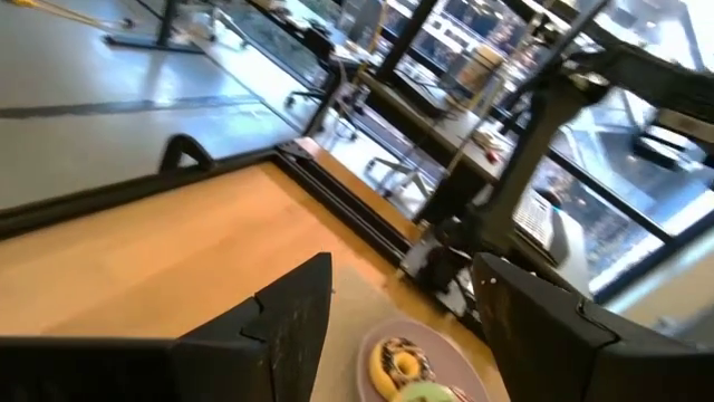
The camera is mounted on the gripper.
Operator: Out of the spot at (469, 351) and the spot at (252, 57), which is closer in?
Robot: the spot at (469, 351)
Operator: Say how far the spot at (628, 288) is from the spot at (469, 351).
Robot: approximately 3.33 meters
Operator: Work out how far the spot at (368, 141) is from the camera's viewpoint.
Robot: approximately 3.41 meters
